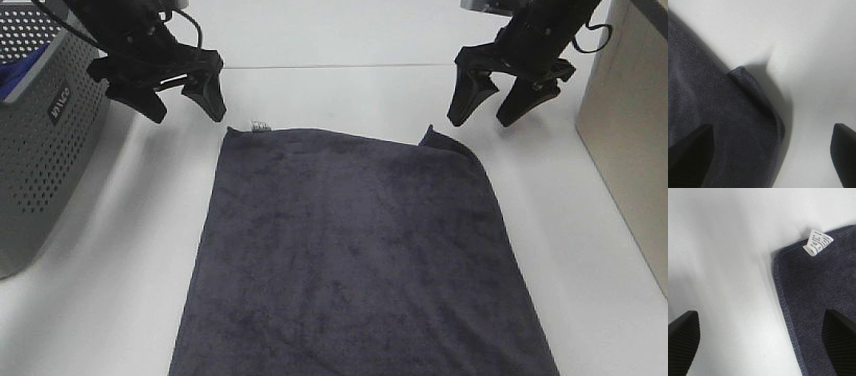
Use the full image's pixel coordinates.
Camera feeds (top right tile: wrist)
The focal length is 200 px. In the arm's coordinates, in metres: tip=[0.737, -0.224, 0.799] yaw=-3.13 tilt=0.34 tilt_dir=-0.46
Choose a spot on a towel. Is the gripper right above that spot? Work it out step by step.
Towel: at (694, 102)
Going straight down, the gripper lands at: (789, 110)
Error right in the picture ≈ -0.096 m
Error up in the picture ≈ 0.000 m
Picture right, in the arm's axes = (cos(yaw), sin(yaw)) = (cos(-3.13), sin(-3.13)) = (-1.000, -0.012)
Picture up, in the arm's axes = (-sin(yaw), cos(yaw)) = (0.012, -1.000)
Move = error right × picture right + error up × picture up = -0.096 × (-1.000, -0.012) + 0.000 × (0.012, -1.000) = (0.096, 0.001) m
New position = tip + move = (0.737, -0.224) + (0.096, 0.001) = (0.833, -0.223) m
Distance to move = √(0.096² + 0.001²) = 0.096 m
Lined up (within 0.02 m)? 0.096 ≥ 0.02, so no
